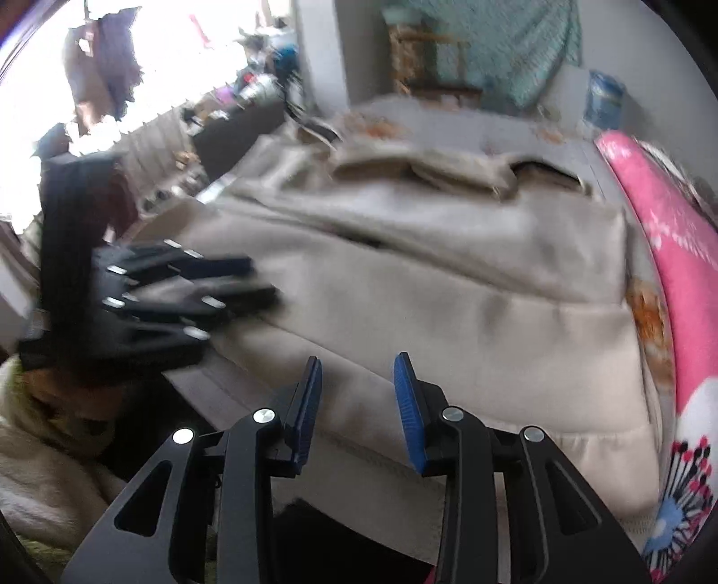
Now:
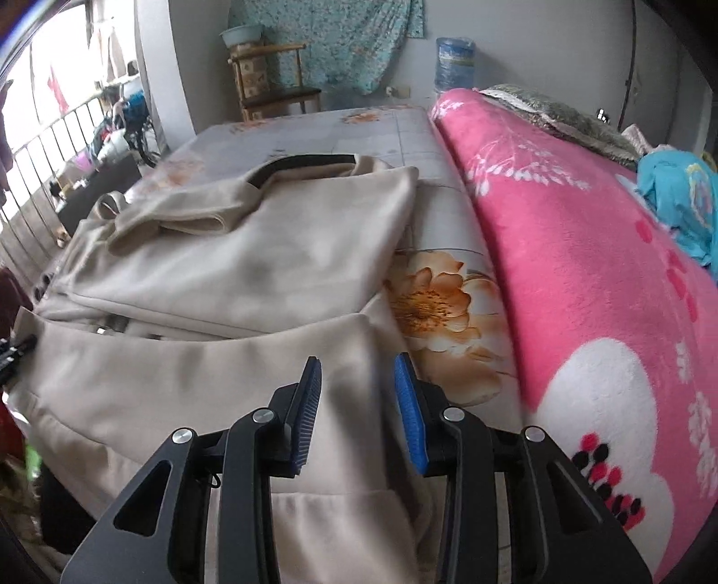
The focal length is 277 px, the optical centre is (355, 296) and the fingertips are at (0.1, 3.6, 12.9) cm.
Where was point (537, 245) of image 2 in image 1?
[692, 301]
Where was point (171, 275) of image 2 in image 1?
[449, 220]
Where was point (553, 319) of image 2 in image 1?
[696, 354]
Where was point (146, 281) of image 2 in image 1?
[414, 216]
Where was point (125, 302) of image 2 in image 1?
[385, 227]
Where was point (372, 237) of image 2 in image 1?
[613, 255]
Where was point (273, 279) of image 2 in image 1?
[558, 261]
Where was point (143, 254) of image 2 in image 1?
[386, 190]
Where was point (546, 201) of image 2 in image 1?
[697, 270]
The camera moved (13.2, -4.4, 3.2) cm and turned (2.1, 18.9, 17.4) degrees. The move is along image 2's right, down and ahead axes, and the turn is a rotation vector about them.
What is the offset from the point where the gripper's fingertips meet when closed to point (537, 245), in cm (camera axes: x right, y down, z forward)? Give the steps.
Match in image 1: (692, 301)
Lens distortion: too large to triangulate
Depth by eye: about 18.2 cm
Right of the camera: about 14.4 cm
Down from the camera: about -4.0 cm
From the fingertips = (right, down, depth) - fingertips = (14.4, -4.0, 18.2) - (0.1, 3.6, 12.9) = (14.3, -7.6, 5.3) cm
Between the fingers? no
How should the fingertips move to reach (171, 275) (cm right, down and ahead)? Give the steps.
Match in image 1: (449, 220)
Lens distortion: too large to triangulate
Depth by eye: about 18.3 cm
Right of the camera: about -14.6 cm
Down from the camera: about -1.7 cm
From the fingertips = (right, down, depth) - fingertips = (-14.6, -1.7, 18.3) - (0.1, 3.6, 12.9) = (-14.7, -5.3, 5.4) cm
Between the fingers? no
